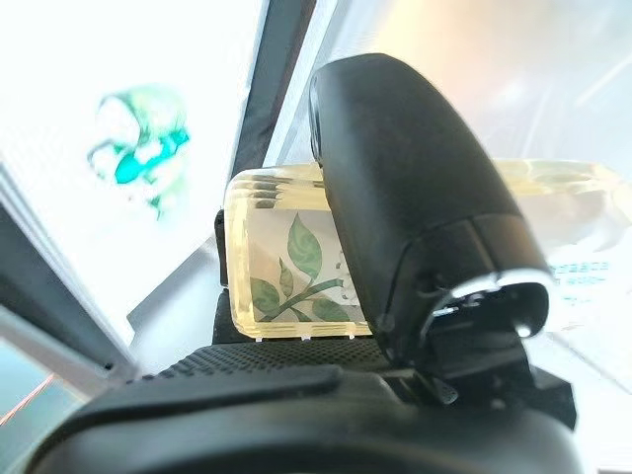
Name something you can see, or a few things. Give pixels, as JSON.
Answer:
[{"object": "bottle", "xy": [296, 282]}]

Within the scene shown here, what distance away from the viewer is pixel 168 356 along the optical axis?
1.907 feet

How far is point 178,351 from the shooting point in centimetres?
59.2
